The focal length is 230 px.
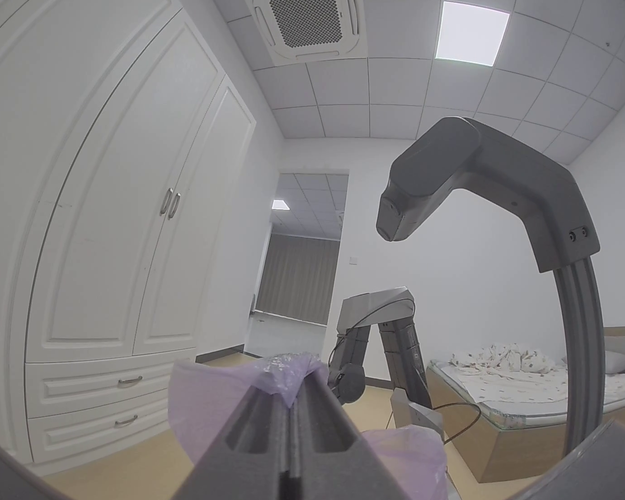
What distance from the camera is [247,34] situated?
160.0cm

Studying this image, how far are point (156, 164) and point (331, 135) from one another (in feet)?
8.931

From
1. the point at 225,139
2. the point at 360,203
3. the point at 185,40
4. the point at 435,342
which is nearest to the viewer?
the point at 185,40

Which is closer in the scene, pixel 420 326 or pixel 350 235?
pixel 420 326

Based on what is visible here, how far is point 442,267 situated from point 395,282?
1.783 feet

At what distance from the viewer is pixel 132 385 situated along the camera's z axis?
0.667 m

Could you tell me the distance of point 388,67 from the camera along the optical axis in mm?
1790

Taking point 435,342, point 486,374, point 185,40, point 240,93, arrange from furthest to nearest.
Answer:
point 435,342 → point 240,93 → point 486,374 → point 185,40

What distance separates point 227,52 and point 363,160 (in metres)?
1.953

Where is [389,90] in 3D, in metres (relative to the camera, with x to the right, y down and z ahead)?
(0.816, -1.616, 2.058)

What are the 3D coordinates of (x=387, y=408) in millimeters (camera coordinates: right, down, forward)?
(639, 1312, 1699)

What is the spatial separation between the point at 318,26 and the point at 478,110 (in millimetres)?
1813

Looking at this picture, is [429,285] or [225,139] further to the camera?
[429,285]

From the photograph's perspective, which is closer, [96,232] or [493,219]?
[96,232]

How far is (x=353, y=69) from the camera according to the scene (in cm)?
189.2

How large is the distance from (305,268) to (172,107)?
14.920 ft

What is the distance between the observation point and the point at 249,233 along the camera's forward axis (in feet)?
8.482

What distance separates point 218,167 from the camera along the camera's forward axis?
106.0 cm

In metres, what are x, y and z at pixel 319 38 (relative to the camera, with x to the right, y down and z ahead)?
(0.103, -1.797, 1.568)

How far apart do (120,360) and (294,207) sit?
16.517ft

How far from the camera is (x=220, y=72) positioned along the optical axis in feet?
2.978

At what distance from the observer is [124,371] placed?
63.4 centimetres

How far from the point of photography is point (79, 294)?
48.0 centimetres
